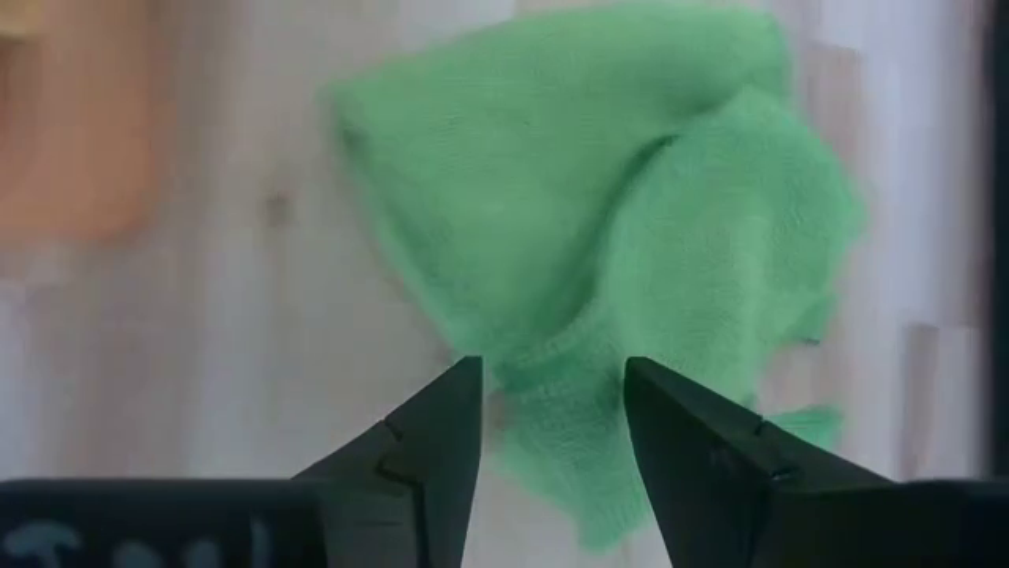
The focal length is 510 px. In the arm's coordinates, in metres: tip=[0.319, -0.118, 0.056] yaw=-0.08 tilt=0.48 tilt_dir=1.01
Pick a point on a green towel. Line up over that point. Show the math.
Green towel: at (610, 202)
Going straight down, the gripper lands at: (522, 362)
Gap right in the image ~ 0.033 m
Gap up in the image ~ 0.048 m
Image right, in the arm's axes = (cos(yaw), sin(yaw)) = (cos(-0.08), sin(-0.08)) = (0.997, -0.080)
Image up, in the arm's axes = (-sin(yaw), cos(yaw)) = (0.080, 0.997)
Move = gap right * image right + gap up * image up = 0.033 * (0.997, -0.080) + 0.048 * (0.080, 0.997) = (0.037, 0.045) m
Target = tip + move = (0.319, -0.118) + (0.037, 0.045) = (0.356, -0.073) m
Distance to move = sqrt(0.037**2 + 0.045**2) = 0.058 m
Lined up already (within 0.02 m)? 0.058 >= 0.02, so no
